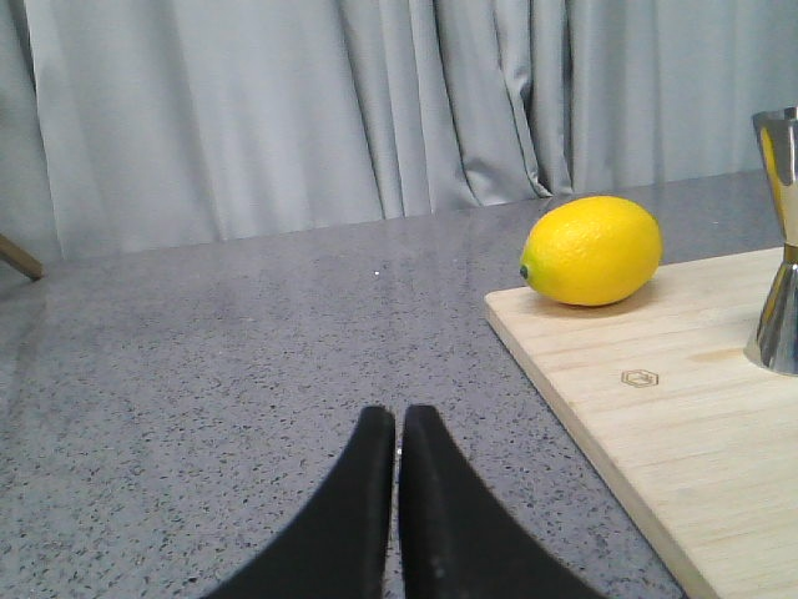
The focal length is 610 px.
### How much distance lies between the lemon at pixel (594, 250) and the jigger at pixel (771, 348), point to point?
A: 0.9 in
B: 3.9 in
C: 8.1 in
D: 1.9 in
B: 3.9 in

### Does the lemon at pixel (594, 250) surpass 1 in in width?
A: Yes
B: No
A: Yes

### Estimate the camera's range to the lemon at pixel (594, 250).
A: 13.6 in
B: 6.3 in
A: 13.6 in

